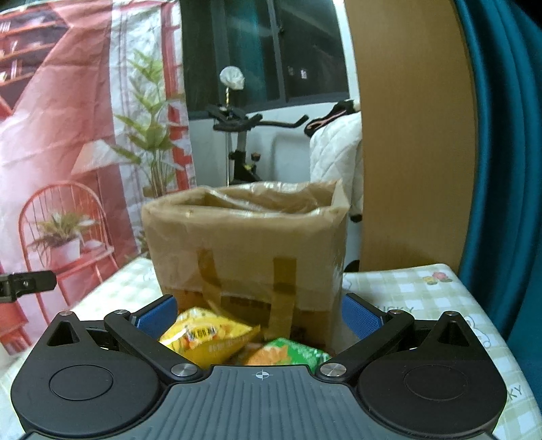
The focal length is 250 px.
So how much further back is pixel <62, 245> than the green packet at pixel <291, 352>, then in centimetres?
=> 56
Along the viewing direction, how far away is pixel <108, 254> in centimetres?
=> 100
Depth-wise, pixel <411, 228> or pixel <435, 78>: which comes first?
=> pixel <435, 78>
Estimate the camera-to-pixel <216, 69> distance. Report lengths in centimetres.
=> 170
